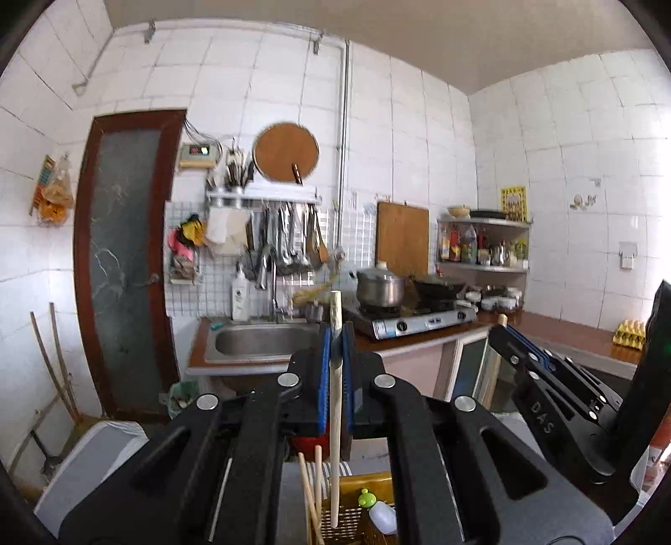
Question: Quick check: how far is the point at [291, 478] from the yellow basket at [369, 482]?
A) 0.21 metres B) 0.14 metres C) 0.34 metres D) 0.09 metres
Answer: A

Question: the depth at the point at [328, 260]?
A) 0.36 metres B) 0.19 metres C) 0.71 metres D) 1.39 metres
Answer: D

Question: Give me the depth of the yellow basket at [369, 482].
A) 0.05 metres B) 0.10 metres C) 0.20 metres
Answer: C

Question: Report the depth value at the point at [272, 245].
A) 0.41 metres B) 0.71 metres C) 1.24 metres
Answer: C

